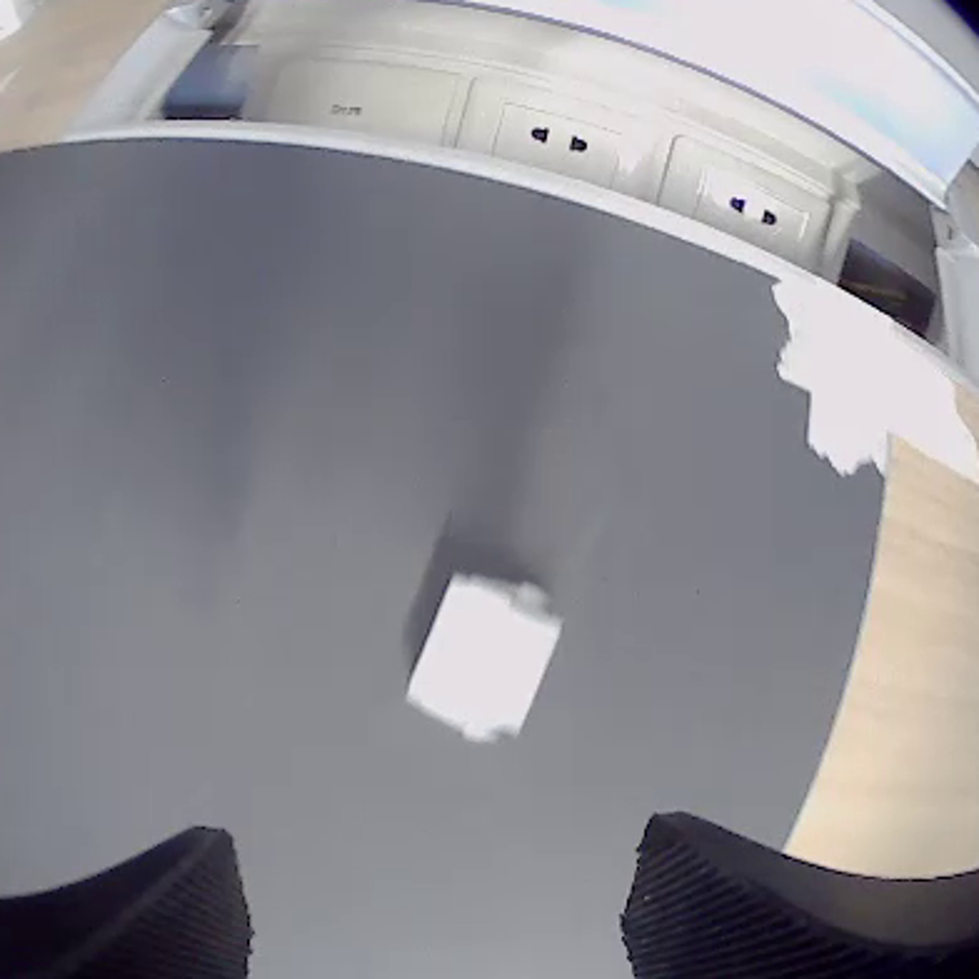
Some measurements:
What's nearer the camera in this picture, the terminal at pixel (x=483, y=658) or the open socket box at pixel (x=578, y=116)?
The terminal, by the look of it.
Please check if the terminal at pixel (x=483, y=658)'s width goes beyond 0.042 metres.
No.
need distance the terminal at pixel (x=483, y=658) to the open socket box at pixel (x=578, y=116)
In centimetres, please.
Roughly 22.2 centimetres in a straight line.
